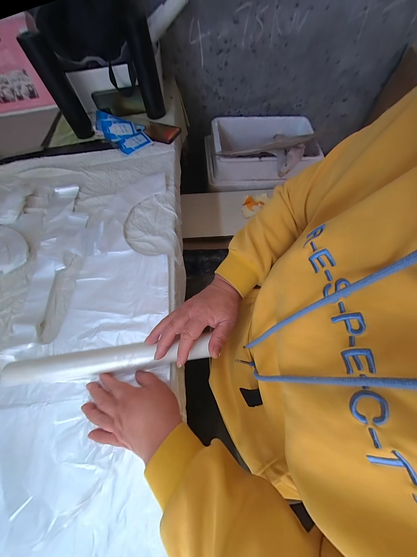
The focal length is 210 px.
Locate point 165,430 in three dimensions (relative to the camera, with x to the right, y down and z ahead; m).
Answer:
(-0.055, 0.196, 0.267)

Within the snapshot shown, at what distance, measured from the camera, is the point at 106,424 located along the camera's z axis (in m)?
0.30

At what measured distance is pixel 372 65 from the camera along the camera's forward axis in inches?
29.23

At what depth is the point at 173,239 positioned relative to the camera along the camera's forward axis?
1.532 ft

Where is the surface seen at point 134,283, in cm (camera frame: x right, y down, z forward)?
(-15.2, 1.1, 42.4)

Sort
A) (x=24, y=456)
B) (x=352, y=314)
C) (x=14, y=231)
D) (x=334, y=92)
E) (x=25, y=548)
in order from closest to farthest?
(x=352, y=314), (x=25, y=548), (x=24, y=456), (x=14, y=231), (x=334, y=92)

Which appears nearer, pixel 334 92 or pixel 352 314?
pixel 352 314

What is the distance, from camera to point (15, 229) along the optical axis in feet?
1.66

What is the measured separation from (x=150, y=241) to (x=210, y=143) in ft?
2.38

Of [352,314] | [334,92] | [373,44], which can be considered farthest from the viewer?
[334,92]

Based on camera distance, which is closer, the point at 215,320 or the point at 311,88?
the point at 215,320

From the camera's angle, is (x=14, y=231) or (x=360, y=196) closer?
(x=360, y=196)

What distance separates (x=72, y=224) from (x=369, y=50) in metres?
1.15

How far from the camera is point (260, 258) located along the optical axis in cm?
34.0

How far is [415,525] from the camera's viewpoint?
0.12 m

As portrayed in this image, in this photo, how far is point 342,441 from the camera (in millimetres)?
154

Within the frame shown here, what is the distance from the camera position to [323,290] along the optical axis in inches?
7.76

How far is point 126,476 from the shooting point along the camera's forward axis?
0.970ft

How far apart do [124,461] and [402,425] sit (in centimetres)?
35.0

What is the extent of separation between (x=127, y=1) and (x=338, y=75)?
783mm

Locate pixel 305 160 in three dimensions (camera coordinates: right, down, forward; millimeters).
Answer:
(361, -435, 767)

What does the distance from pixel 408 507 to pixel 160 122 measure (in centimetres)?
85.7

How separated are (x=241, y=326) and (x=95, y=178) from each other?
1.785 feet
